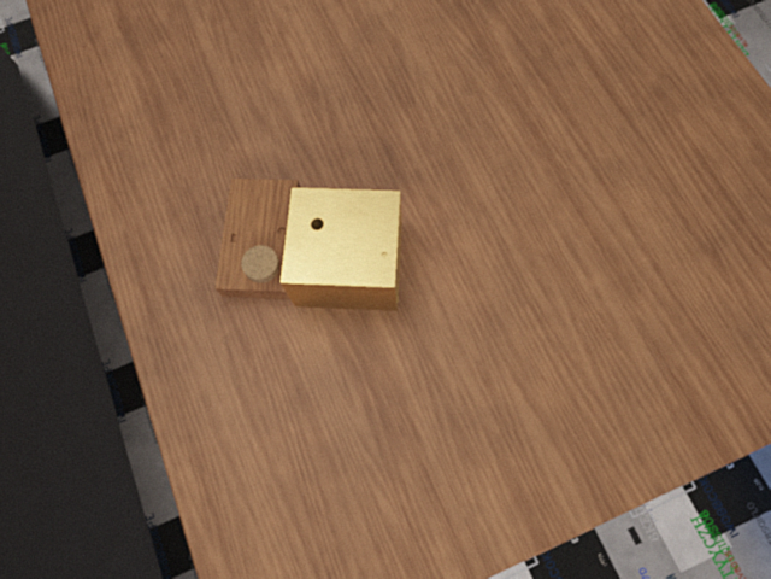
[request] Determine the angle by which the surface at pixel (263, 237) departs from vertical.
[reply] 90°
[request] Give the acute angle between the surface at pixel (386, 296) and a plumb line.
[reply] 0°
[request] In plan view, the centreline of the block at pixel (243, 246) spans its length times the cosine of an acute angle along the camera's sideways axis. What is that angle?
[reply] 87°
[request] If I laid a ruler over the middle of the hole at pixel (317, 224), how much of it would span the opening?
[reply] 1.3 cm
